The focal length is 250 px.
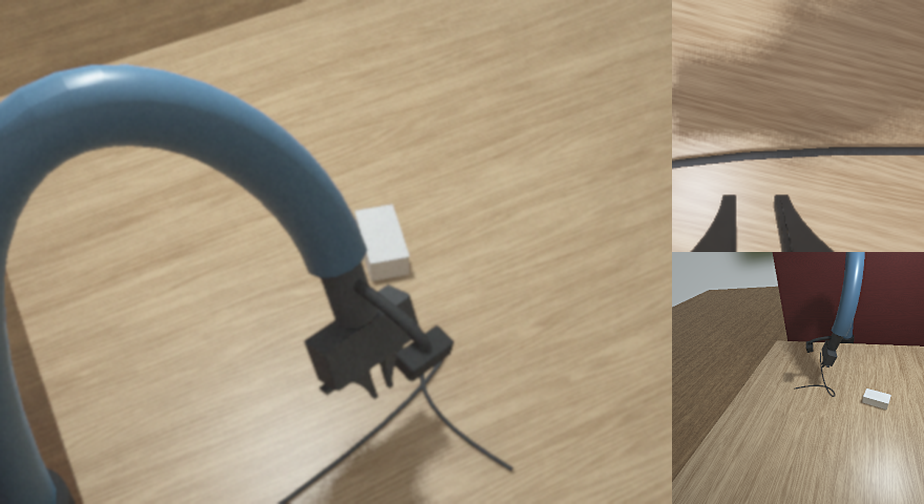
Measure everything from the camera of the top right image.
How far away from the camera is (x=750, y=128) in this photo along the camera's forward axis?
168 mm

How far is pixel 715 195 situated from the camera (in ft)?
0.552

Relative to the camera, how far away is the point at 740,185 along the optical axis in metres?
0.172

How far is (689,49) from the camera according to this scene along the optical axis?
0.485 ft

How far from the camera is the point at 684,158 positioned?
0.155 metres

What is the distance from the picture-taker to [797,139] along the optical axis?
0.179m
